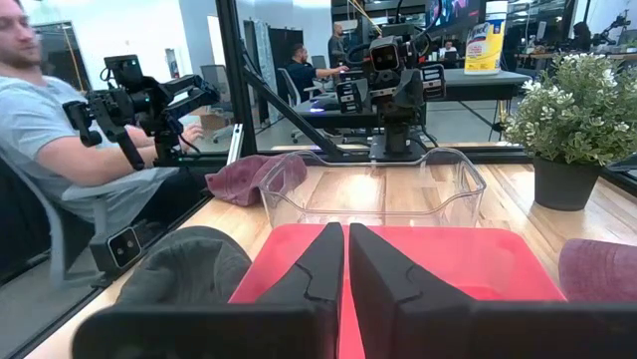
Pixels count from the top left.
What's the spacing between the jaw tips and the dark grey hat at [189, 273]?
About 30.1cm

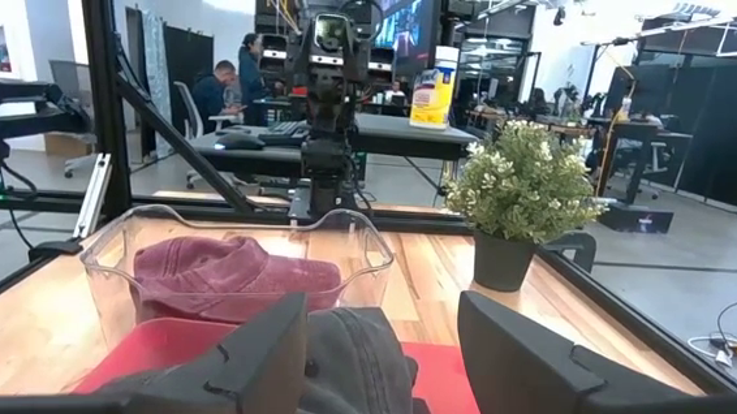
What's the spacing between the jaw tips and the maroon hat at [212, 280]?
About 28.0cm

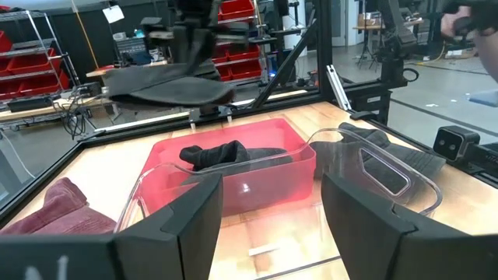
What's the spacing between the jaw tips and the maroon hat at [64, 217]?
About 37.1cm

